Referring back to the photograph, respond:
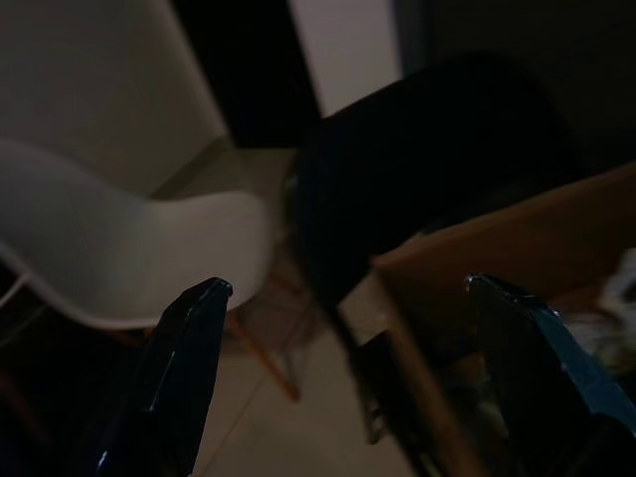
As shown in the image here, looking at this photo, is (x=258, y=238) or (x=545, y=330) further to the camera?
(x=258, y=238)

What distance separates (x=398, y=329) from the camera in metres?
0.415

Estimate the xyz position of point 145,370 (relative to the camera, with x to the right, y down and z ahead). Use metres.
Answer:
(-0.031, 0.024, 0.070)

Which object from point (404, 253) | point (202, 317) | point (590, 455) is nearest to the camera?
point (590, 455)

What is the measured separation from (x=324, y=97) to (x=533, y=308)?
0.686 meters

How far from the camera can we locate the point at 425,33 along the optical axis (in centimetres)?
68.0

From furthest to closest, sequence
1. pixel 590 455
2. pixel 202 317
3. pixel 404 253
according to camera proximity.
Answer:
pixel 404 253 > pixel 202 317 > pixel 590 455

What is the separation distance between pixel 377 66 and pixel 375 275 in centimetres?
34.3

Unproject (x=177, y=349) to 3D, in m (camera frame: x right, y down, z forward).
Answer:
(-0.027, 0.022, 0.076)

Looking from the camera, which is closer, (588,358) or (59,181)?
(588,358)

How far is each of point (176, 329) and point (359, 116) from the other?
1.478 ft

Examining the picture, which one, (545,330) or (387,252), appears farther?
(387,252)

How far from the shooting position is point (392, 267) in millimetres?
496

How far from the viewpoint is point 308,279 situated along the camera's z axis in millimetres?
478

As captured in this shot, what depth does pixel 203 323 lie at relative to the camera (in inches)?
3.46

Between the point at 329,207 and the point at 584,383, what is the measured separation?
0.416m

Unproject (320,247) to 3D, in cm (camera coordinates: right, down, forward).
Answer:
(-0.1, 1.5, 47.3)

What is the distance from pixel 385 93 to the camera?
0.508 m

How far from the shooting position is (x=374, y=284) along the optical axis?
0.476 m

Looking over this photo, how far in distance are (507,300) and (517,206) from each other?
463 millimetres

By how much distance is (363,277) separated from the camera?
50.0 cm

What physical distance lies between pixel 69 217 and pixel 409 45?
0.807 m

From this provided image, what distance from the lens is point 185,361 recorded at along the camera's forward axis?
0.078 m
